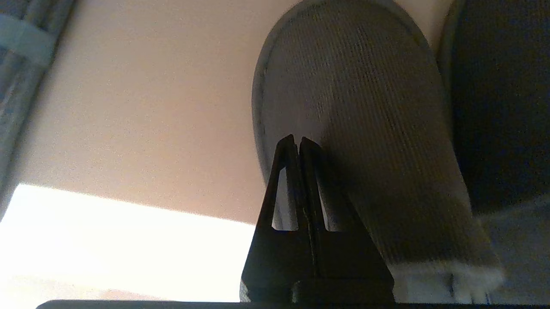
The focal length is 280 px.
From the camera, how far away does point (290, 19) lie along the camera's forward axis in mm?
164

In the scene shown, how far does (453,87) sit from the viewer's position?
16.0cm

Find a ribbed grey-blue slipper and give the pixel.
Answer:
(365, 129)

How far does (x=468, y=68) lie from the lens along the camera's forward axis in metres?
0.153

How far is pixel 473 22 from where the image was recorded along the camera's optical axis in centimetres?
15.4

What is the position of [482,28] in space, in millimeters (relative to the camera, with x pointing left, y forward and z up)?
(-112, 148, 69)

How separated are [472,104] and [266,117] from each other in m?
0.114

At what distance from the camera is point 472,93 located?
0.490ft

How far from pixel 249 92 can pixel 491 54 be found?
0.434 feet

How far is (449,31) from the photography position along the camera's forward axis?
164 millimetres

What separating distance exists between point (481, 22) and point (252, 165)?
15.0 cm

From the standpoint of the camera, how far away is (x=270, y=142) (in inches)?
6.26

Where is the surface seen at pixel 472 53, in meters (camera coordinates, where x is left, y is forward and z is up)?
(-0.109, 0.152, 0.057)

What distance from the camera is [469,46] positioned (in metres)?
0.154
